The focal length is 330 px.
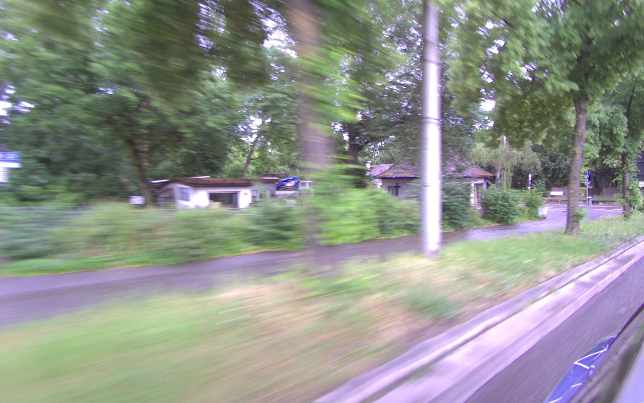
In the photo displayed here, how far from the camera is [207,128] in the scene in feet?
52.2

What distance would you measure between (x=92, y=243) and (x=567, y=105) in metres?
15.4

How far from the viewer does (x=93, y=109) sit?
1409cm

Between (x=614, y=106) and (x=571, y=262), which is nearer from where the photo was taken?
(x=571, y=262)

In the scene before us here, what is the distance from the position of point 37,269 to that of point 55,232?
0.97m

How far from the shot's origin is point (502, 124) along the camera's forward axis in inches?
588

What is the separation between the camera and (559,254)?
6.95m

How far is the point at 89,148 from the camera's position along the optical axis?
74.3 ft

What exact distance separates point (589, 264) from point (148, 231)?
345 inches

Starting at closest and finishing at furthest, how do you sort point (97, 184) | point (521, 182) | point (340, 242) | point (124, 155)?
point (340, 242)
point (97, 184)
point (124, 155)
point (521, 182)

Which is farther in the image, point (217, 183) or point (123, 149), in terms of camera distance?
point (123, 149)

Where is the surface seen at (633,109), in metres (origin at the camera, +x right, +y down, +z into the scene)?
(16.16, -4.33, 17.06)

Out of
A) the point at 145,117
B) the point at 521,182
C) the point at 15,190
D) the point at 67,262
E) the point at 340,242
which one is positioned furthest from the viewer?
the point at 521,182

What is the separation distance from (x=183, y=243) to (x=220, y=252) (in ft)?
2.49

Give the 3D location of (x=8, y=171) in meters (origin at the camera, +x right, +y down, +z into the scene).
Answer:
(-16.10, -1.29, 17.35)

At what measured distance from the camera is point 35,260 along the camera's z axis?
18.7 ft

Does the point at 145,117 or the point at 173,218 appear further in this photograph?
the point at 145,117

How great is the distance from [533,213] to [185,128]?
2014 centimetres

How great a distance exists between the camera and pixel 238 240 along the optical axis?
772cm

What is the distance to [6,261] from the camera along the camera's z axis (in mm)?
6493

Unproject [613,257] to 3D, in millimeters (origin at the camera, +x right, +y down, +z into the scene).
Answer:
(6704, 1310, 7533)

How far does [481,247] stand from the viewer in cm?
768

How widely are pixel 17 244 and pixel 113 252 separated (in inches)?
64.1
